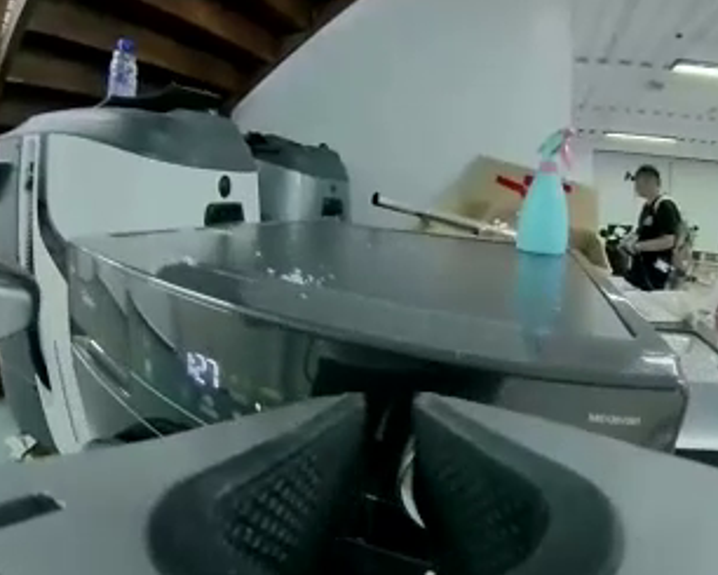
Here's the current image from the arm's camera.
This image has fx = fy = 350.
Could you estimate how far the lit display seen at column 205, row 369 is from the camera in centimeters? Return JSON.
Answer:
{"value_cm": 23.9}
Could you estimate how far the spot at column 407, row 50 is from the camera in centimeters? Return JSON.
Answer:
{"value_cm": 146.5}
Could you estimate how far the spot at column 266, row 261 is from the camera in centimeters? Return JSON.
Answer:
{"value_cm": 35.0}
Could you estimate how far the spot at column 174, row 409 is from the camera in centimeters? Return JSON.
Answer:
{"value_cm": 26.9}
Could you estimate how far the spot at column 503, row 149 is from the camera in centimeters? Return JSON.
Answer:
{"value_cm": 151.9}
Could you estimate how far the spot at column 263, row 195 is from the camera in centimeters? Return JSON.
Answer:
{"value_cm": 126.1}
